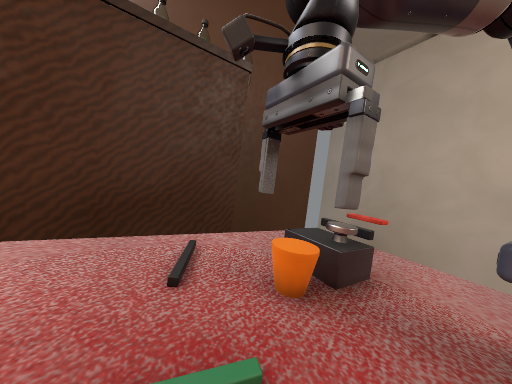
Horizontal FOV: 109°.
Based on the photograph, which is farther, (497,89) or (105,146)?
(497,89)

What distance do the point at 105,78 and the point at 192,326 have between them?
857mm

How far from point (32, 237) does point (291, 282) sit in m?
0.86

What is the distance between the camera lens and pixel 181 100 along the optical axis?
788mm

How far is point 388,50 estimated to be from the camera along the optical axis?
6.241 feet

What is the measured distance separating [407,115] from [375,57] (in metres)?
0.78

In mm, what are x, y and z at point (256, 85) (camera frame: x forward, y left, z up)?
(1338, -4, 772)

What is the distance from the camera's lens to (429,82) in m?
1.66

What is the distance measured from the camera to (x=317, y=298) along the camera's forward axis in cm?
25.4

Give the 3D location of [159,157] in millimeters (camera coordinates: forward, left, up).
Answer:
(768, 402, 144)

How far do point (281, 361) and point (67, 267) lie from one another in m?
0.30

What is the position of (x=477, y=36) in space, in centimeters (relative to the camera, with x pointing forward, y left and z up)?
(143.7, -172.5, 121.1)

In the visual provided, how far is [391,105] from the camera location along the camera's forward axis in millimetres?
1910

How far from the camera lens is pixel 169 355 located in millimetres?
149

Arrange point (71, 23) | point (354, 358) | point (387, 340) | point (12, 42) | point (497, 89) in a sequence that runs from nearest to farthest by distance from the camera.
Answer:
1. point (354, 358)
2. point (387, 340)
3. point (12, 42)
4. point (71, 23)
5. point (497, 89)

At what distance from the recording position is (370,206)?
2.01m

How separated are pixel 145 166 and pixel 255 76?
1.03 metres

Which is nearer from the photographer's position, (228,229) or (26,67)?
(26,67)

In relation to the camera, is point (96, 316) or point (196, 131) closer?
point (96, 316)

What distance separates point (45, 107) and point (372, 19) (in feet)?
2.93

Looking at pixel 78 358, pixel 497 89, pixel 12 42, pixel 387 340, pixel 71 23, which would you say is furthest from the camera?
pixel 497 89

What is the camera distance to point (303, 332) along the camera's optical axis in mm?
190

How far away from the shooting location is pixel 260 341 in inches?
6.82
